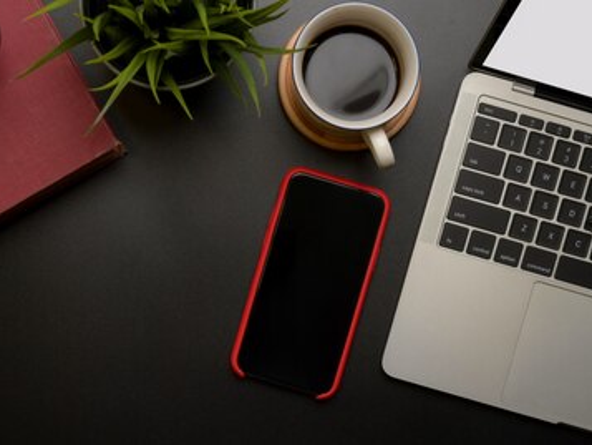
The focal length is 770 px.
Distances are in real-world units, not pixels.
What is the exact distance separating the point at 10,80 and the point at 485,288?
43 cm

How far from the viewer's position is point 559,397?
0.66m

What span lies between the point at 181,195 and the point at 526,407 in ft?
1.14

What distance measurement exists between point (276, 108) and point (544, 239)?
25 cm

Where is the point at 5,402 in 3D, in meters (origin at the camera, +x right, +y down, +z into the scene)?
(-0.25, 0.16, 0.65)

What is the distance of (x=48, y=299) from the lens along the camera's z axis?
657 millimetres

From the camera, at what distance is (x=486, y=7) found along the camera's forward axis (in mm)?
694

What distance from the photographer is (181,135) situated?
661 mm

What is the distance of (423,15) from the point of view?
2.26ft

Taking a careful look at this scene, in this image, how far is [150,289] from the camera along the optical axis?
0.66 metres

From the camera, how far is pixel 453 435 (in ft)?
2.24

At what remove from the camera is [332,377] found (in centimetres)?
66

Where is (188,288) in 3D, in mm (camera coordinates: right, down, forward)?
(-94, 57, 664)

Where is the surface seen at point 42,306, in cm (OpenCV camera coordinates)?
(-22, 7, 66)

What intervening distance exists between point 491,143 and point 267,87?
0.64ft

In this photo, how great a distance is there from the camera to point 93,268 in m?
0.66

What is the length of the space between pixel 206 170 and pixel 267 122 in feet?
0.22

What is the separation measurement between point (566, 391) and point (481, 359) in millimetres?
75
